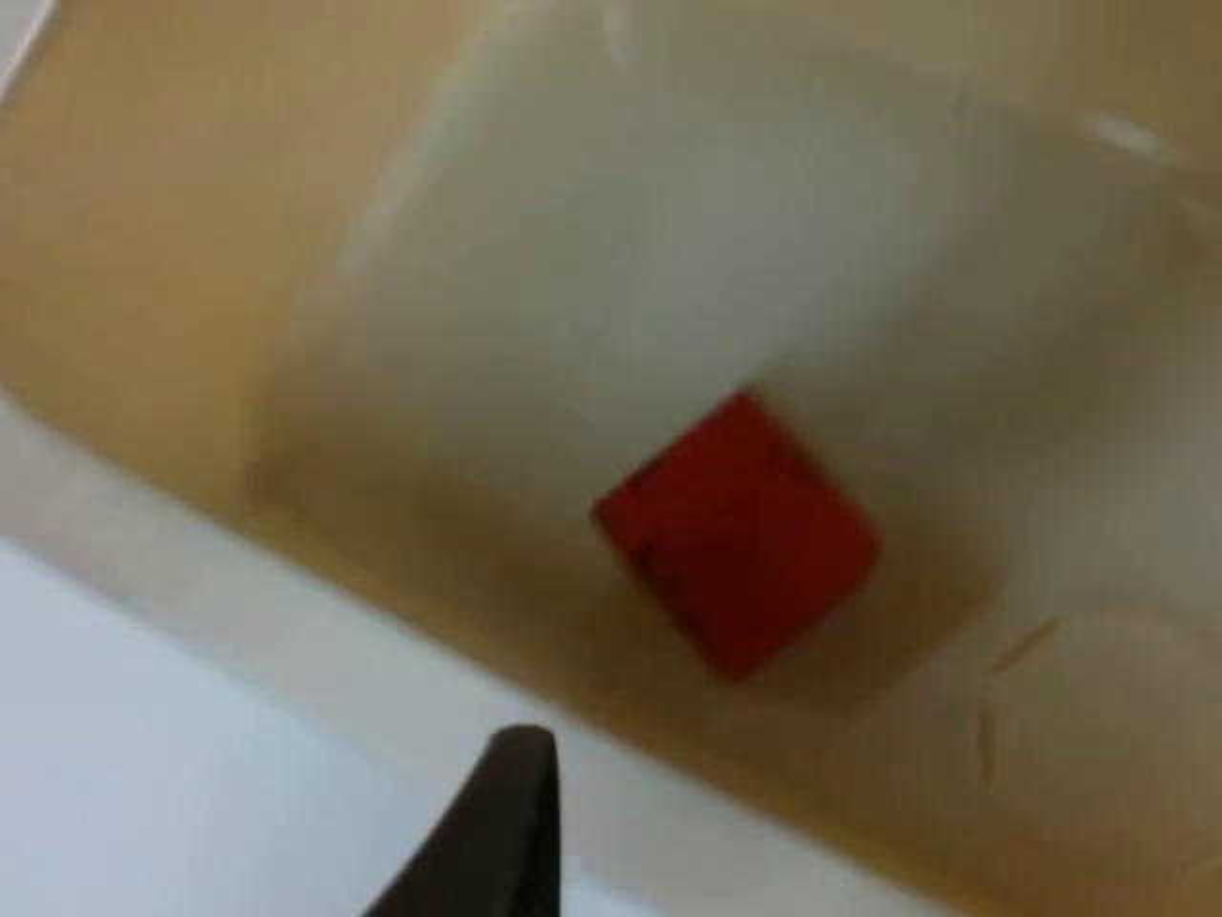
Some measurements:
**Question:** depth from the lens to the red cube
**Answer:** ~31.1 centimetres

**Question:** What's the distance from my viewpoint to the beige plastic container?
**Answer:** ~35.5 centimetres

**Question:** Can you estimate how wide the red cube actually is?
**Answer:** ~5.5 centimetres

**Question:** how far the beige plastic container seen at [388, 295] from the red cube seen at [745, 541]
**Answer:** ~13.4 centimetres

